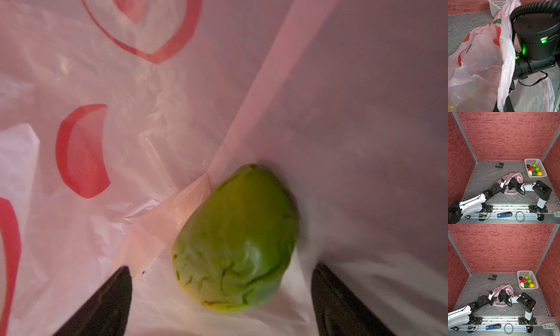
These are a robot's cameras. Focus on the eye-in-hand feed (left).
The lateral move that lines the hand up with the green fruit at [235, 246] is 0.6cm right.
